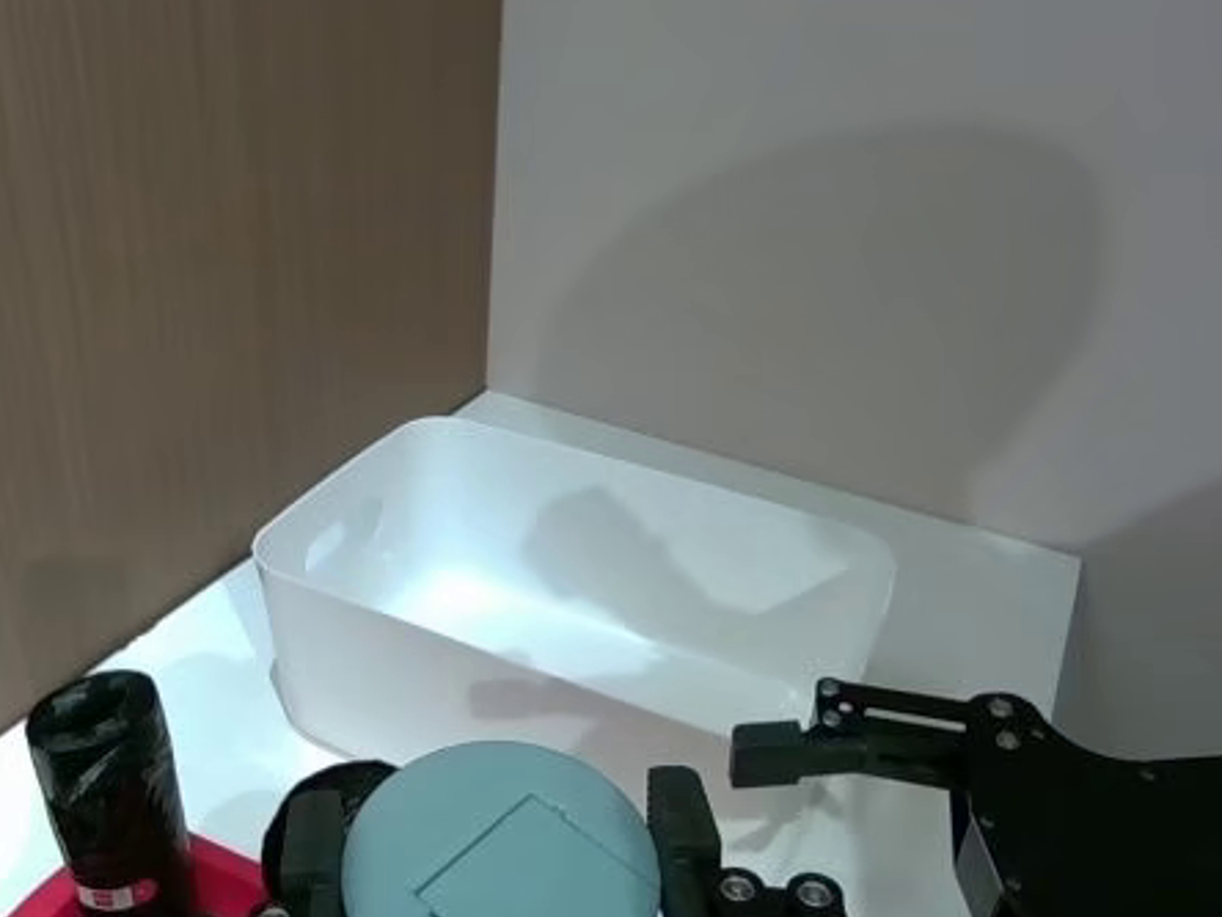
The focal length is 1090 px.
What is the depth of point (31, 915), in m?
0.414
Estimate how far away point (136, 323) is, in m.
0.601
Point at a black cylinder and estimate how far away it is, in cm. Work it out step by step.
Location: (97, 736)
Endpoints: (68, 869), (185, 838)
Apparent span = √((185 - 68)² + (869 - 838)²) = 121 px
True span ≈ 4.5 cm
Distance = focal length · true span / apparent span = 1090 · 4.5 / 121 = 40.5 cm
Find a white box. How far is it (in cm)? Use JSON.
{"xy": [483, 579], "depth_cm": 71.5}
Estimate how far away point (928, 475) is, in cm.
80.4
